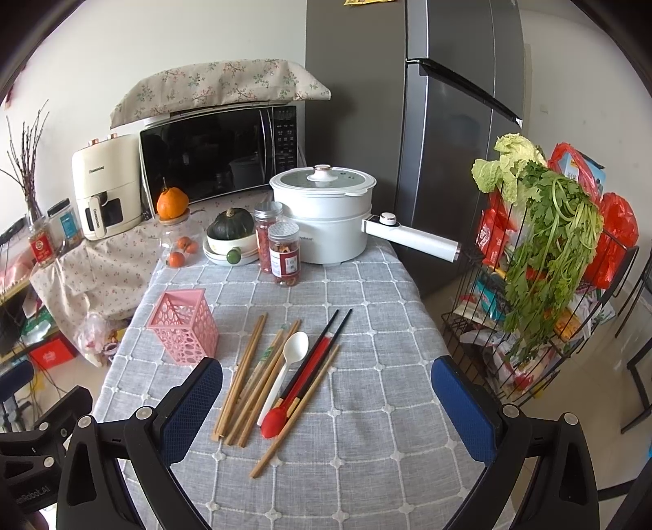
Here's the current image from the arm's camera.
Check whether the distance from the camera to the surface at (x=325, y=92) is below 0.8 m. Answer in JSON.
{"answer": true}

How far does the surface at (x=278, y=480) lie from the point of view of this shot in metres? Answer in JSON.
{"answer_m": 0.216}

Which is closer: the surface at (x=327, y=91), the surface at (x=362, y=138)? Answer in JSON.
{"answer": "surface at (x=327, y=91)"}

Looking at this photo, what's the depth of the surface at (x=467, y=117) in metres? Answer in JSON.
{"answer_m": 0.530}

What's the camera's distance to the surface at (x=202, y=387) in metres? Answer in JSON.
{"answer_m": 0.084}

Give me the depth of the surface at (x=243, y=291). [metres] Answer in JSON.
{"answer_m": 0.480}

